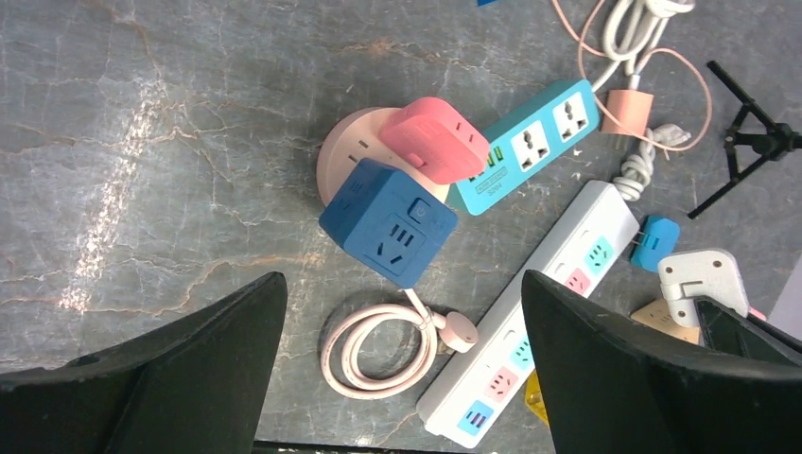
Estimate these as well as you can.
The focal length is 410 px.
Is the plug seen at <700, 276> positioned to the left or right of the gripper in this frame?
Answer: right
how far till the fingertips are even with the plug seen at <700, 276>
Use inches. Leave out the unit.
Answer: 4.2
